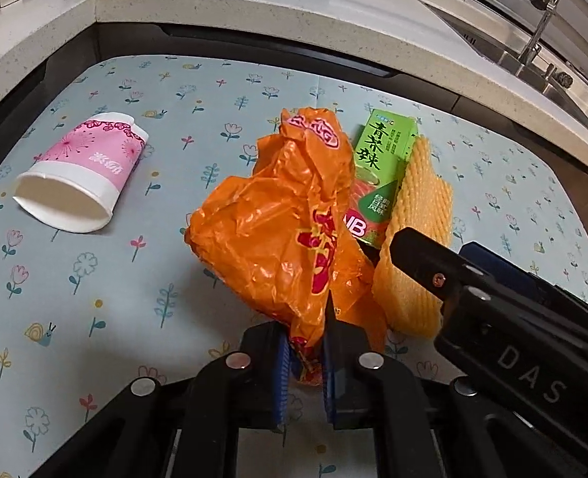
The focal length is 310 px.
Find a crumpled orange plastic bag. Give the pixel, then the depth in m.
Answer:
(273, 225), 0.089 m

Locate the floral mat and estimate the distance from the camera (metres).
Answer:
(101, 321), 0.140 metres

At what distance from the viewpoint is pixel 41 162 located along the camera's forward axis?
14.2 centimetres

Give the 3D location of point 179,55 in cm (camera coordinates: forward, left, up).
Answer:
(30.2, 13.6, 21.1)

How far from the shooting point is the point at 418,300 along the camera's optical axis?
0.506 feet

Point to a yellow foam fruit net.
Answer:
[416, 215]

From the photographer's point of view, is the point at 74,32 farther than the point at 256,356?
Yes

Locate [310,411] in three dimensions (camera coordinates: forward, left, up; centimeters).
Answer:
(13.9, -0.7, -8.6)

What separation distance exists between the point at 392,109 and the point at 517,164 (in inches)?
7.65

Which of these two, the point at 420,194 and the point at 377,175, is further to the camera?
the point at 377,175

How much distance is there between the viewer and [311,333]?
91 millimetres

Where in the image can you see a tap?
(543, 17)

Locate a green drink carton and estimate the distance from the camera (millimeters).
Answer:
[380,159], 224 millimeters

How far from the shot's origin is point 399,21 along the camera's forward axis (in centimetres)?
34.7

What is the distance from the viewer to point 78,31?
0.775 ft

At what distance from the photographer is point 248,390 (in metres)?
0.073

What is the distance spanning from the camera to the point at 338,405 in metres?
0.067

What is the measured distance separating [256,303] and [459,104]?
41.4 centimetres

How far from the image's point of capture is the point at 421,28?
0.364m

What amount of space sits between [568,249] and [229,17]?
18.54 inches

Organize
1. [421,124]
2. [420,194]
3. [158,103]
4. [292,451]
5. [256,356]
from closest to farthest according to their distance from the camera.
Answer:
[256,356]
[292,451]
[420,194]
[158,103]
[421,124]

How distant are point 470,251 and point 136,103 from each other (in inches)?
11.39
